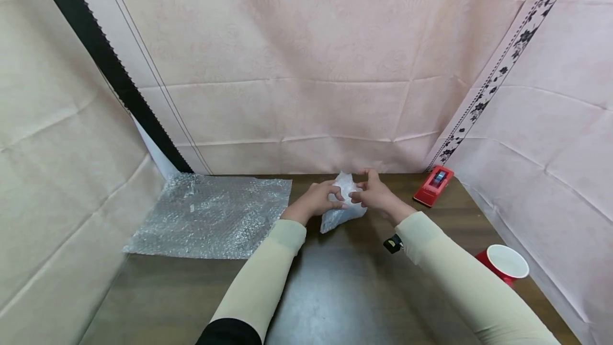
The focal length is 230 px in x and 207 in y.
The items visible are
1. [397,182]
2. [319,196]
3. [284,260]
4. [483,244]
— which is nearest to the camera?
[284,260]

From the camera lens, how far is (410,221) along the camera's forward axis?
0.414 meters

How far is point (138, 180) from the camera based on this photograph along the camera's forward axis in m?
0.623

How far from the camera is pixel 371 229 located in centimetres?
64.1

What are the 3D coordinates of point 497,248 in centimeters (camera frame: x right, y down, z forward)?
(42.5, 18.9, 51.0)

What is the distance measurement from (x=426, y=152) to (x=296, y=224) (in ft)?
1.762

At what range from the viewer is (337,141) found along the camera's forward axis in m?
0.717

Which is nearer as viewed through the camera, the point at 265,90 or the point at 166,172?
the point at 265,90

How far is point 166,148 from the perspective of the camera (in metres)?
0.668

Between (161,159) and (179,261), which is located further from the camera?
(161,159)

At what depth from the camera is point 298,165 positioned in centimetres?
77.2

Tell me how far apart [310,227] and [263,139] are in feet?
1.038

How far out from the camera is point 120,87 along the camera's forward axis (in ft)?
1.677

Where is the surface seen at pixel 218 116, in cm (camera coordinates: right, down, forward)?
(-24.0, -16.6, 60.3)

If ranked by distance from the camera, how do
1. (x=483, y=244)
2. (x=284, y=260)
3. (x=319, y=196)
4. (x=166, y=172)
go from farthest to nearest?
(x=166, y=172)
(x=483, y=244)
(x=319, y=196)
(x=284, y=260)

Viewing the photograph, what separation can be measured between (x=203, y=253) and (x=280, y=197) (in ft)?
0.872

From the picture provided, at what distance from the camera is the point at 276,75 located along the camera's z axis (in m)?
0.553

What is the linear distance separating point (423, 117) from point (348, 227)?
42.0 cm

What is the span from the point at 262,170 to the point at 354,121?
35.3 centimetres

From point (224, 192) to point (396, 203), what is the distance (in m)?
0.517

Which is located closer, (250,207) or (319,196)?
(319,196)

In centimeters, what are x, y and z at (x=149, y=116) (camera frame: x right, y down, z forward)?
(-40.6, -15.8, 57.8)

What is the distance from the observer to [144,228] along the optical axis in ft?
2.045
